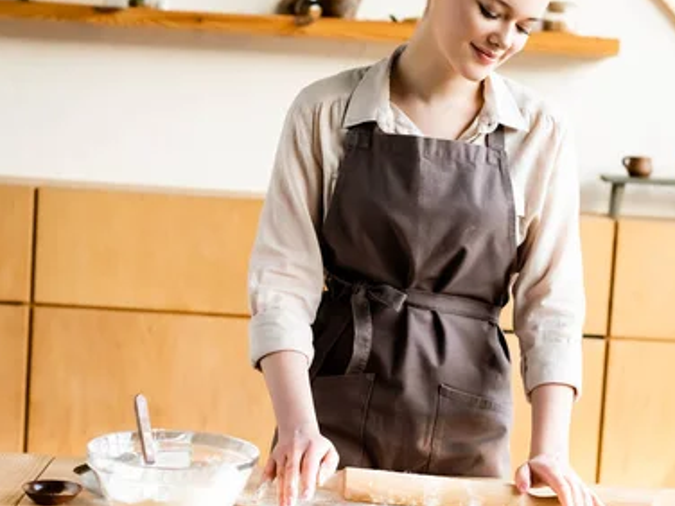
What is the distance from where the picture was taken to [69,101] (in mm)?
3884

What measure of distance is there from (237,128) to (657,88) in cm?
123

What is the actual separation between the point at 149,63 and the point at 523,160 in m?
2.10

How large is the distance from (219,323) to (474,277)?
5.31 ft

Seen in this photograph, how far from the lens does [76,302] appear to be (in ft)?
11.7

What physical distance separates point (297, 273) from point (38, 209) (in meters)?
1.78

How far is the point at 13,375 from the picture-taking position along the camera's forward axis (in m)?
3.58

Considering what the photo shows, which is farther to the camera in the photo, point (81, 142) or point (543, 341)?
point (81, 142)

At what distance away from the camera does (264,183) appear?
3925mm

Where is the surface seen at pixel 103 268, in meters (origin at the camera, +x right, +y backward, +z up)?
(-0.61, -3.55, -0.04)

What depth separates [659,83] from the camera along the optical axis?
3879 mm

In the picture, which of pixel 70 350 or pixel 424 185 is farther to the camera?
pixel 70 350

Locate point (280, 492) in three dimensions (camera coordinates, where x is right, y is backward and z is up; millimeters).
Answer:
(-69, -1653, -293)

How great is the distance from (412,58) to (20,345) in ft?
6.24

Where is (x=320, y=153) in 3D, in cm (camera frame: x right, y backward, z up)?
(-3, -199, 15)

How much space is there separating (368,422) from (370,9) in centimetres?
208

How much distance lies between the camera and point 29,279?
3563mm

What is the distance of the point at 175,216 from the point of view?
3521 mm

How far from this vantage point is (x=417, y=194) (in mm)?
2001

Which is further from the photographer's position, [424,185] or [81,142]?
[81,142]

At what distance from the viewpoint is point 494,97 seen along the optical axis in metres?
1.99
